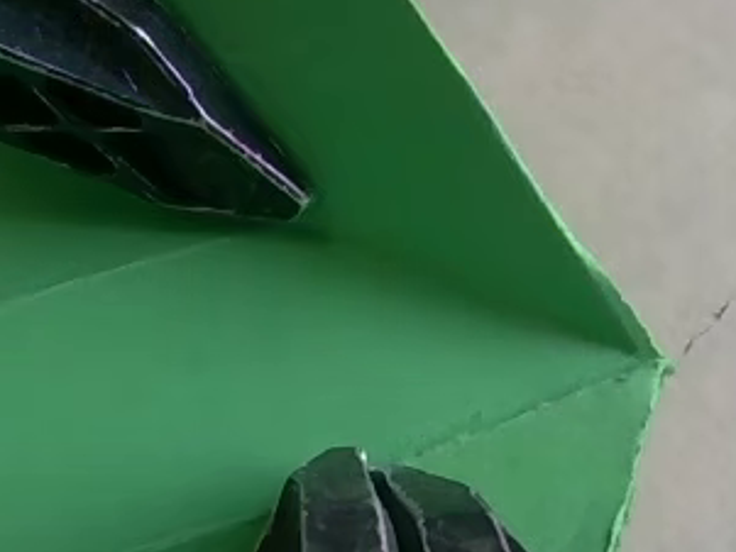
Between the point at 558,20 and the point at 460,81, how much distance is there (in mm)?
43

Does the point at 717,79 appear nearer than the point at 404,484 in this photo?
No

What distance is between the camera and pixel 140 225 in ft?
0.424

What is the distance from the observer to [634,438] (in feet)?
0.356

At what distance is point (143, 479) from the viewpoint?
0.105 meters

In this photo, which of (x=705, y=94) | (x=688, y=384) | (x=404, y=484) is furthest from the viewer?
(x=705, y=94)

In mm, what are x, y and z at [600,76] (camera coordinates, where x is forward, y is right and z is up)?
(141, 33, 28)

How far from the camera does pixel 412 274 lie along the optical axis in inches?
4.82

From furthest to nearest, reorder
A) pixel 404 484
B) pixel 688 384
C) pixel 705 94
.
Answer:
pixel 705 94 → pixel 688 384 → pixel 404 484

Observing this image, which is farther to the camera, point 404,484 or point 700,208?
point 700,208

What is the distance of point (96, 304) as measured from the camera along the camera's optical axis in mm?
120

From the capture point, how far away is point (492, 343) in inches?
4.61

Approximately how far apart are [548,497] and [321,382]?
0.030 m

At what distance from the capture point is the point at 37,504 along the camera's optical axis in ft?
0.338

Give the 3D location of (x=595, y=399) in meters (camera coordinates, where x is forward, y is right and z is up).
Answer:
(0.112, 0.026, -0.014)

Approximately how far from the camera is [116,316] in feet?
0.391

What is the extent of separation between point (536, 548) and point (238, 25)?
6.9 cm

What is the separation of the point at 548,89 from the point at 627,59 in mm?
13

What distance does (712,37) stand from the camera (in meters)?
0.147

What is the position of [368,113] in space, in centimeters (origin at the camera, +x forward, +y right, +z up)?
(11.7, 0.0, 1.9)

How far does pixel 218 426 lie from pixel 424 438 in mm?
24

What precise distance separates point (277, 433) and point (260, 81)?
4.3 centimetres
